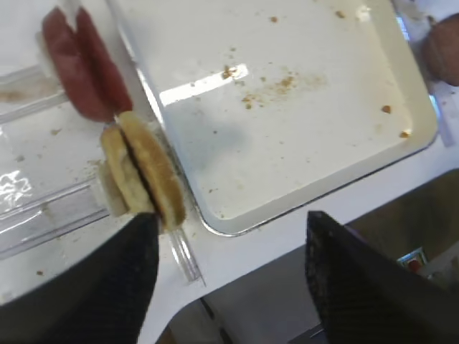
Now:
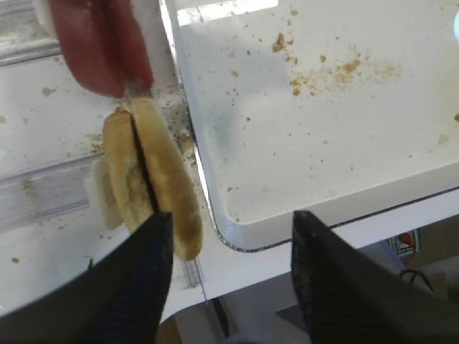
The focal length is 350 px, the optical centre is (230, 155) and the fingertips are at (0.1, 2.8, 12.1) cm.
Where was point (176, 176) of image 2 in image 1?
[157, 150]
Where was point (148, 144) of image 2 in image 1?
[131, 133]
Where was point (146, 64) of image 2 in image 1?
[125, 90]
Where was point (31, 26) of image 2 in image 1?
[39, 85]
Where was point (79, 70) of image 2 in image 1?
[77, 102]
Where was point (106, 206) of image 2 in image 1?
[110, 198]
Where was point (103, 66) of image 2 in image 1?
[95, 97]
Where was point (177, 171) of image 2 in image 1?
[156, 148]
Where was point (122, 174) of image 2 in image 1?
[118, 161]
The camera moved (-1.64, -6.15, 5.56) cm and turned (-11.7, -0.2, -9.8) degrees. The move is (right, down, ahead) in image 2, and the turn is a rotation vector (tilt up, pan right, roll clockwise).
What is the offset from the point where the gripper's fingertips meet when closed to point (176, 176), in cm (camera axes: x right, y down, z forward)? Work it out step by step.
In image 1: (157, 150)
Lens distortion: small
Without the rotation = (157, 150) rotated by (11.7, 0.2, 9.8) degrees = (164, 65)
Disparity in y = 65 - 176 = -111 px
Pixels from centre = 65 - 155 = -90 px
Depth = (focal length * move down - pixels from centre * move ahead) / disparity = (350 * (-6.15) - (-90) * 5.56) / (-111) = (-2152.5 - (-500.4)) / (-111) = -1652.1 / (-111) = 14.9 cm
Right of the camera = (x - centre x) * depth / focal length = (176 - 230) * 14.9 / 350 = -2.3 cm
Down from the camera = (y - centre y) * depth / focal length = (176 - 155) * 14.9 / 350 = 0.9 cm
Offset = (right, down, depth) - fingertips = (-2.3, 0.9, 14.9) - (0.1, 2.8, 12.1) = (-2.4, -1.9, 2.8) cm
Is that point where the fingertips would close? no
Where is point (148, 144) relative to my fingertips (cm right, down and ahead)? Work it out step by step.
In image 1: (131, 133)
Lens distortion: small
Without the rotation = (131, 133) rotated by (11.7, 0.2, 9.8) degrees = (140, 42)
Disparity in y = 42 - 144 = -102 px
Pixels from centre = 42 - 155 = -113 px
Depth = (focal length * move down - pixels from centre * move ahead) / disparity = (350 * (-6.15) - (-113) * 5.56) / (-102) = (-2152.5 - (-628.28)) / (-102) = -1524.22 / (-102) = 14.9 cm
Right of the camera = (x - centre x) * depth / focal length = (148 - 230) * 14.9 / 350 = -3.5 cm
Down from the camera = (y - centre y) * depth / focal length = (144 - 155) * 14.9 / 350 = -0.5 cm
Offset = (right, down, depth) - fingertips = (-3.5, -0.5, 14.9) - (0.1, 2.8, 12.1) = (-3.6, -3.3, 2.8) cm
Is that point where the fingertips would close? no
